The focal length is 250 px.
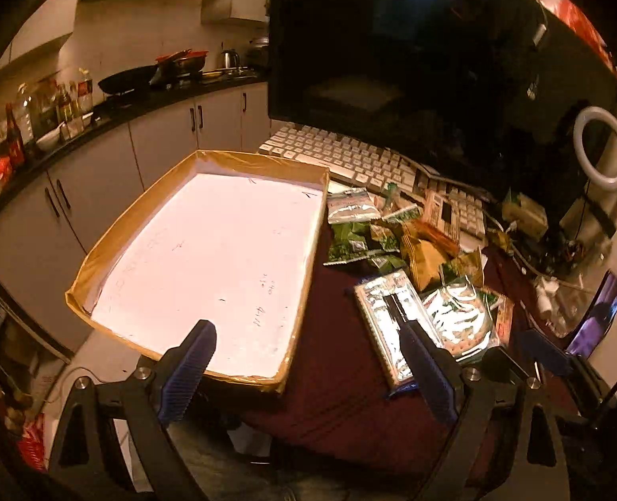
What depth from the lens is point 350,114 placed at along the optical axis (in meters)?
0.369

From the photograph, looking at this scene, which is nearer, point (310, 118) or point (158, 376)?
point (158, 376)

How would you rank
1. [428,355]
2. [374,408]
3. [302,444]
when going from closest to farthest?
[428,355] < [302,444] < [374,408]

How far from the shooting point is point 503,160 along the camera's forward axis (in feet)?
1.071

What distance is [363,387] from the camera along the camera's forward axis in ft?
0.495

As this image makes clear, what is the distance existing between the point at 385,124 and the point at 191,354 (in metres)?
0.425

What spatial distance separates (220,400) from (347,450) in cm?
8.9

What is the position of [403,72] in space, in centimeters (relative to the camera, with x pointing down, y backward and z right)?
(-28.3, -29.0, 15.0)

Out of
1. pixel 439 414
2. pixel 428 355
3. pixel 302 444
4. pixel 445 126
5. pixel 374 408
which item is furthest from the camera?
pixel 445 126

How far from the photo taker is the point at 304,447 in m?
0.117

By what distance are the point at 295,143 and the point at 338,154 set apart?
2.84 inches

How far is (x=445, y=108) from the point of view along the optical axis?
12.25 inches

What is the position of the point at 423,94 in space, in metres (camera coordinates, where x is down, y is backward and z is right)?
(-0.256, -0.308, 0.187)

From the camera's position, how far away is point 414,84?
299mm

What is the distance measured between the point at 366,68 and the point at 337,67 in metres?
0.047

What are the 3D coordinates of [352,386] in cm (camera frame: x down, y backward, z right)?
(9.5, -15.0, 3.1)

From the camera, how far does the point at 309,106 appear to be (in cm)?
37.1

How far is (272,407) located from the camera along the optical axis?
0.433ft

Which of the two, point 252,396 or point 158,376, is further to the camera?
point 252,396

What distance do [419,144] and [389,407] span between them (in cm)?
40.9

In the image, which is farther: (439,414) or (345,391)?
(345,391)

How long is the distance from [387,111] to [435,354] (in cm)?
39.5

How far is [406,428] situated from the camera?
0.427ft
